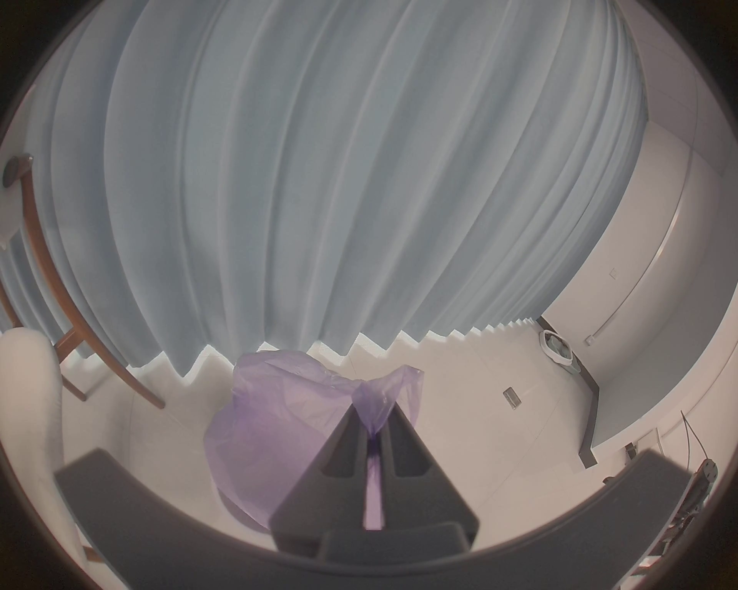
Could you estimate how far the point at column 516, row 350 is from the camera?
Roughly 130.2 cm
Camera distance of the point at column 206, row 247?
Roughly 31.5 cm
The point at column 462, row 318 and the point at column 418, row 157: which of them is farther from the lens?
The point at column 462, row 318
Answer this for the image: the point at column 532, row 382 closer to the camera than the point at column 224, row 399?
No
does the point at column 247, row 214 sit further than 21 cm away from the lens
Yes
